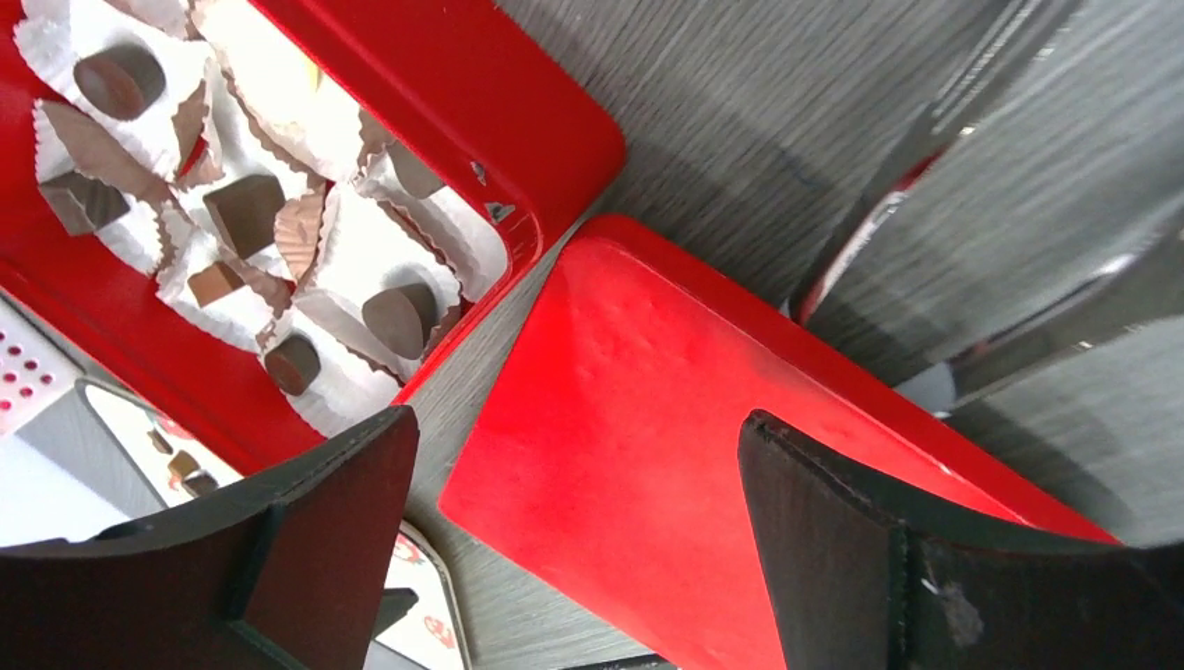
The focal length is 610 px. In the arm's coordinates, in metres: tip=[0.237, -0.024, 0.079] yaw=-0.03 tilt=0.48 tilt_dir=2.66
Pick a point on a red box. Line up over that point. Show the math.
Red box: pixel (437, 63)
Spot straight below the gripper: (625, 336)
Offset right in the picture: about -0.050 m
Offset up in the picture: about 0.070 m
Picture right, in the arm's axes = (cos(yaw), sin(yaw)) = (cos(-0.03), sin(-0.03)) = (1.000, -0.030)
Picture up, in the arm's axes = (-sin(yaw), cos(yaw)) = (0.030, 1.000)
Move = offset right * picture right + offset up * picture up = -0.050 * (1.000, -0.030) + 0.070 * (0.030, 1.000) = (-0.048, 0.072) m
Target = tip + move = (0.237, -0.024) + (-0.048, 0.072) = (0.189, 0.048) m
Length of the move = sqrt((-0.048)^2 + 0.072^2) = 0.087 m
Lined up to begin with (within 0.02 m)? 0.087 >= 0.02, so no
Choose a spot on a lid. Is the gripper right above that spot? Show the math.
Lid: pixel (594, 487)
Spot straight below the gripper: (625, 336)
Offset right in the picture: about -0.011 m
Offset up in the picture: about -0.079 m
Picture right, in the arm's axes = (cos(yaw), sin(yaw)) = (cos(-0.03), sin(-0.03)) = (1.000, -0.030)
Picture up, in the arm's axes = (-sin(yaw), cos(yaw)) = (0.030, 1.000)
Move = offset right * picture right + offset up * picture up = -0.011 * (1.000, -0.030) + (-0.079) * (0.030, 1.000) = (-0.013, -0.079) m
Target = tip + move = (0.237, -0.024) + (-0.013, -0.079) = (0.224, -0.103) m
Length of the move = sqrt((-0.013)^2 + (-0.079)^2) = 0.080 m
Lined up (within 0.02 m)? 0.080 >= 0.02, so no
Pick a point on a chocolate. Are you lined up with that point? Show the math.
Chocolate: pixel (116, 76)
Spot straight below the gripper: (625, 336)
Offset right in the picture: about -0.211 m
Offset up in the picture: about 0.046 m
Picture right, in the arm's axes = (cos(yaw), sin(yaw)) = (cos(-0.03), sin(-0.03)) = (1.000, -0.030)
Picture up, in the arm's axes = (-sin(yaw), cos(yaw)) = (0.030, 1.000)
Move = offset right * picture right + offset up * picture up = -0.211 * (1.000, -0.030) + 0.046 * (0.030, 1.000) = (-0.210, 0.052) m
Target = tip + move = (0.237, -0.024) + (-0.210, 0.052) = (0.027, 0.028) m
Length of the move = sqrt((-0.210)^2 + 0.052^2) = 0.216 m
Lined up (within 0.02 m)? 0.216 >= 0.02, so no
